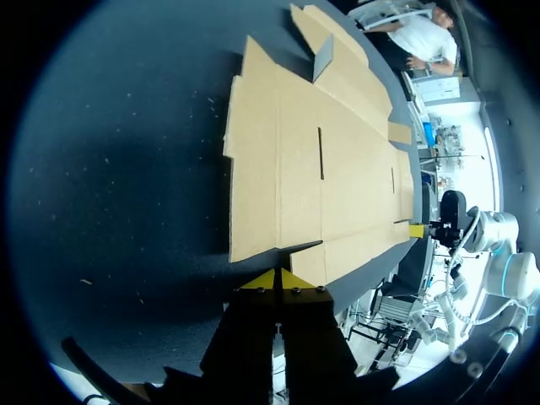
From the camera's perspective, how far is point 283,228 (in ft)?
0.366

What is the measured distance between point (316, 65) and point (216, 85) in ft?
0.345

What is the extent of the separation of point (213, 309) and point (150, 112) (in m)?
0.110

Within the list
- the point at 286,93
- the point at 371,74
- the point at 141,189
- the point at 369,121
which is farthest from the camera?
the point at 371,74

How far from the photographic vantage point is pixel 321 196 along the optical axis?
135 mm

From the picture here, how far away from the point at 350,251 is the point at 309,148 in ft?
0.346

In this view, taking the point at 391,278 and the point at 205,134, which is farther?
the point at 391,278

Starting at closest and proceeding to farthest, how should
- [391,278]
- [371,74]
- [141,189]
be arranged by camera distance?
[141,189] < [371,74] < [391,278]

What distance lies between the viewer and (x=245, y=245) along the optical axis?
0.272 ft

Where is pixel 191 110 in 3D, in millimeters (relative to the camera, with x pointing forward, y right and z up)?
(76, -45, 52)

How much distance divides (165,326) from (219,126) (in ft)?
0.376

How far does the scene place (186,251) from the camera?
77mm

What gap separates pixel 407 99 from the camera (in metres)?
0.840

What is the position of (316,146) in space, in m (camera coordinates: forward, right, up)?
(0.132, 0.031, 0.049)

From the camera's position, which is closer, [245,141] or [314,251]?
[245,141]

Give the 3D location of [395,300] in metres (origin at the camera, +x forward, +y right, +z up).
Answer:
(1.360, 1.218, -0.957)

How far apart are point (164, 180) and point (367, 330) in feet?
8.237

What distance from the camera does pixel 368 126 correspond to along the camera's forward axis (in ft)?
0.654

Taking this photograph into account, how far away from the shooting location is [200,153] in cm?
8.1

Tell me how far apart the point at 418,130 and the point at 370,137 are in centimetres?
173.2

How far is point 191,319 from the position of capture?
0.075m

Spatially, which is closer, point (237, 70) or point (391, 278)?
point (237, 70)

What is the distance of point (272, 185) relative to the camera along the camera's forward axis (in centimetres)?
10.3
